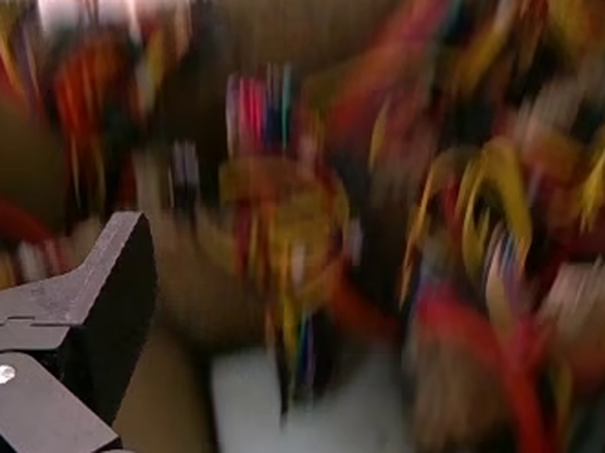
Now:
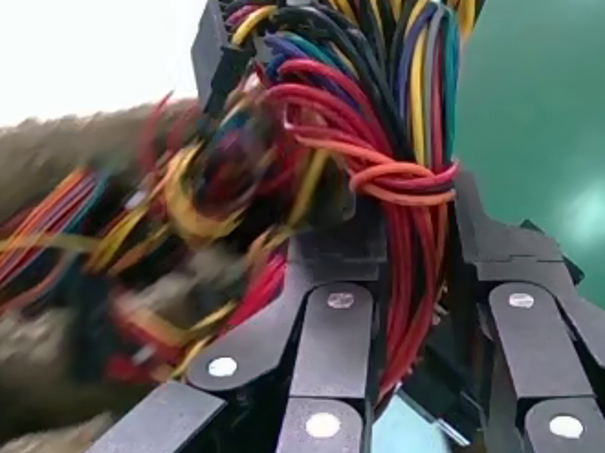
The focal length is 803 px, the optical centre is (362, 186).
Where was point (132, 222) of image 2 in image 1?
[502, 25]
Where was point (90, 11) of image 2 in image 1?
out of view
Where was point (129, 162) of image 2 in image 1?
out of view
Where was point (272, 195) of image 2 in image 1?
out of view
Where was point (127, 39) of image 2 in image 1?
out of view
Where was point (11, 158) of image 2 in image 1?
out of view
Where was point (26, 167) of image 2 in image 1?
out of view
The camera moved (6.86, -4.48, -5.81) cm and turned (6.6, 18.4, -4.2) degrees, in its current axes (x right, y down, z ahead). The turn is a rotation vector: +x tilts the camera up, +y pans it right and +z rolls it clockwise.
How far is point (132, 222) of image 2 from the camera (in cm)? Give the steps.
Match in image 1: (502, 25)
Lens distortion: small
Without the rotation = (502, 25) rotated by (-6.6, -18.4, 4.2) degrees = (249, 122)
Shift in x = 249 - 132 = 117 px
Pixels from centre = 249 - 362 = -113 px
Depth = (focal length * move right - pixels from centre * move ahead) / shift = (803 * 6.86 - (-113) * (-5.81)) / 117 = (5508.58 - 656.53) / 117 = 4852.05 / 117 = 41.5 cm
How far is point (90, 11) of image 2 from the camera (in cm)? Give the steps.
Match in image 1: out of view, so can't triangulate
Estimated depth ≈ 86.2 cm
